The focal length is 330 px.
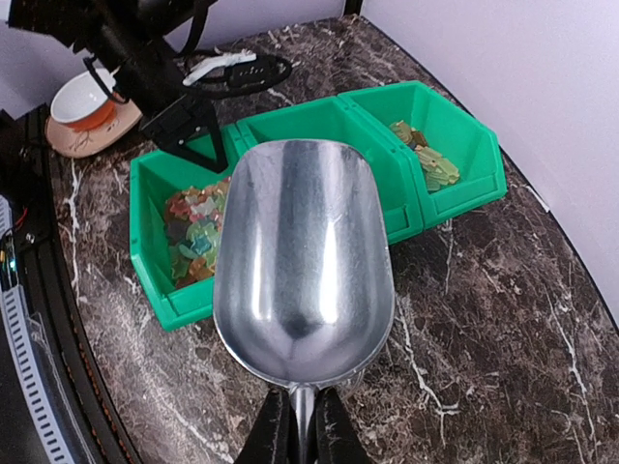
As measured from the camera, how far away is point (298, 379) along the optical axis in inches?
3.40

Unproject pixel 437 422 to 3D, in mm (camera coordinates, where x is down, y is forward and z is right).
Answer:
(227, 328, 164)

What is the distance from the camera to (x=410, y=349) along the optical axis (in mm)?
364

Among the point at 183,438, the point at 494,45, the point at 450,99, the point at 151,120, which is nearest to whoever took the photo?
the point at 151,120

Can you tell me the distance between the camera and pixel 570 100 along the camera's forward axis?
0.367 metres

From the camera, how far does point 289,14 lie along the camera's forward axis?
2.052ft

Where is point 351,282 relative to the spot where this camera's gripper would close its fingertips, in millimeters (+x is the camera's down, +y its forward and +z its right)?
(-36, 13, 16)

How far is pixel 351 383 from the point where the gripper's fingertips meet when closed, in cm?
28.2

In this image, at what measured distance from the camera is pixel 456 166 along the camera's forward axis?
371 mm

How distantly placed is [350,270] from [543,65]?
53.4 cm

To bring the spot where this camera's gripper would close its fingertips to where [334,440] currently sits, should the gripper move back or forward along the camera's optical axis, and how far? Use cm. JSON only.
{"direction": "back", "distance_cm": 2.9}

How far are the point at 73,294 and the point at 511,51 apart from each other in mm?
750

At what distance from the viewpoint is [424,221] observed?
28.7 cm

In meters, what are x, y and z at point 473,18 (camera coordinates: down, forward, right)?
(-0.380, 0.449, 0.307)

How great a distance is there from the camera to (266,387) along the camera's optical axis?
0.335 m

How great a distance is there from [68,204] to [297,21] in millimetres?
602

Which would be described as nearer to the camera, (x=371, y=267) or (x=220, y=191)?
(x=371, y=267)

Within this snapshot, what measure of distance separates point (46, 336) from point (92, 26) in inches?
14.16

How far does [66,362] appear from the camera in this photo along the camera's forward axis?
1.043 feet

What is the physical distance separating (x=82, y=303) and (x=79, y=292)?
1.5 centimetres

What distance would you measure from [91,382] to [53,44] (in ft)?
1.814

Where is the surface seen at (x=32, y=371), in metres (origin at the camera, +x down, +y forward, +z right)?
(0.176, 0.299, -0.339)

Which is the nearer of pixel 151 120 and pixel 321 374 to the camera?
pixel 321 374

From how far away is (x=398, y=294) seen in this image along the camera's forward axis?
39.1cm

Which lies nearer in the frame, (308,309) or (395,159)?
(308,309)

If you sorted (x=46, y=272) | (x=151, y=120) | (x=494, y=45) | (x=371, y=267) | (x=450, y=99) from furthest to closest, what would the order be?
(x=450, y=99) → (x=494, y=45) → (x=46, y=272) → (x=151, y=120) → (x=371, y=267)

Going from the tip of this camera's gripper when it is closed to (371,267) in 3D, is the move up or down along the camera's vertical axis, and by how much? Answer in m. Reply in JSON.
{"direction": "up", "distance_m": 0.040}
